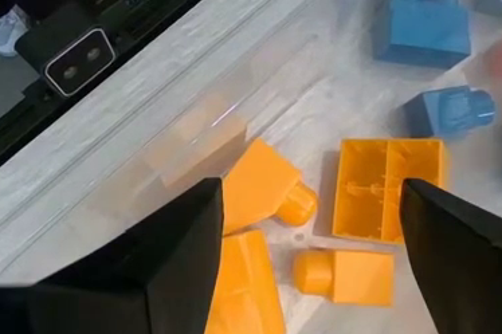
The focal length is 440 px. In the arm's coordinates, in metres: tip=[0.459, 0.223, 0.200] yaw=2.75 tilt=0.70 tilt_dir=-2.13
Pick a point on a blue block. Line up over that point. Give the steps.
Blue block: at (450, 110)
Where the gripper would land: (253, 249)
Offset right in the picture ≈ 0.138 m
Offset up in the picture ≈ 0.096 m
Picture right, in the arm's axes = (cos(yaw), sin(yaw)) = (cos(2.75), sin(2.75)) = (-0.924, 0.382)
Picture up, in the arm's axes = (-sin(yaw), cos(yaw)) = (-0.382, -0.924)
Move = offset right × picture right + offset up × picture up = 0.138 × (-0.924, 0.382) + 0.096 × (-0.382, -0.924) = (-0.164, -0.036) m
New position = tip + move = (0.459, 0.223) + (-0.164, -0.036) = (0.295, 0.187) m
Length of the move = √((-0.164)² + (-0.036)²) = 0.168 m
Lined up already (within 0.02 m)? 0.168 ≥ 0.02, so no
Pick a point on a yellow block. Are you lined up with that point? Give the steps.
Yellow block: at (377, 162)
Where the gripper would land: (253, 249)
Offset right in the picture ≈ 0.077 m
Offset up in the picture ≈ 0.054 m
Picture right, in the arm's axes = (cos(yaw), sin(yaw)) = (cos(2.75), sin(2.75)) = (-0.924, 0.382)
Picture up, in the arm's axes = (-sin(yaw), cos(yaw)) = (-0.382, -0.924)
Move = offset right × picture right + offset up × picture up = 0.077 × (-0.924, 0.382) + 0.054 × (-0.382, -0.924) = (-0.092, -0.020) m
New position = tip + move = (0.459, 0.223) + (-0.092, -0.020) = (0.367, 0.203) m
Length of the move = √((-0.092)² + (-0.020)²) = 0.094 m
Lined up (within 0.02 m)? 0.094 ≥ 0.02, so no
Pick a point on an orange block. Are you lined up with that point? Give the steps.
Orange block: at (348, 276)
Where the gripper would land: (253, 249)
Offset right in the picture ≈ 0.060 m
Offset up in the picture ≈ -0.016 m
Picture right, in the arm's axes = (cos(yaw), sin(yaw)) = (cos(2.75), sin(2.75)) = (-0.924, 0.382)
Picture up, in the arm's axes = (-sin(yaw), cos(yaw)) = (-0.382, -0.924)
Move = offset right × picture right + offset up × picture up = 0.060 × (-0.924, 0.382) + (-0.016) × (-0.382, -0.924) = (-0.049, 0.038) m
New position = tip + move = (0.459, 0.223) + (-0.049, 0.038) = (0.410, 0.261) m
Length of the move = √((-0.049)² + 0.038²) = 0.062 m
Lined up (within 0.02 m)? 0.062 ≥ 0.02, so no
